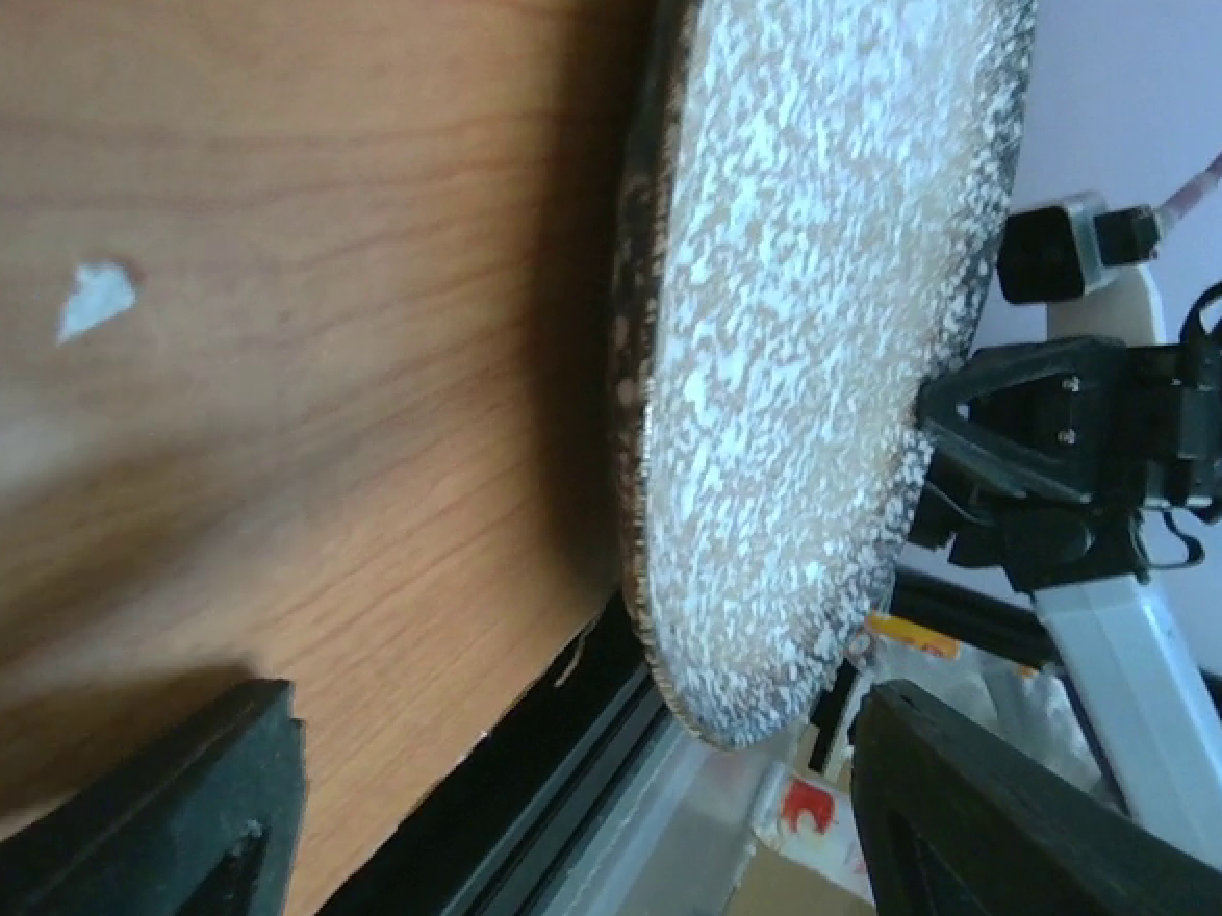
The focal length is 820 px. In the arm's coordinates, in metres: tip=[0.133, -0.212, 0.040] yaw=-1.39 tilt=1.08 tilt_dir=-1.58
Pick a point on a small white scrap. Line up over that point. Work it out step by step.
Small white scrap: at (92, 298)
Going straight down, the gripper lands at: (347, 624)
Error right in the image ≈ -0.017 m
Error up in the image ≈ 0.055 m
Image right, in the arm's axes = (cos(yaw), sin(yaw)) = (cos(-1.39), sin(-1.39)) = (0.180, -0.984)
Image up, in the arm's axes = (-sin(yaw), cos(yaw)) = (0.984, 0.180)
Move = error right × image right + error up × image up = -0.017 × (0.180, -0.984) + 0.055 × (0.984, 0.180) = (0.051, 0.027) m
Target = tip + move = (0.133, -0.212) + (0.051, 0.027) = (0.184, -0.185) m
Distance to move = √(0.051² + 0.027²) = 0.058 m
Lined up to begin with (within 0.02 m)? 0.058 ≥ 0.02, so no
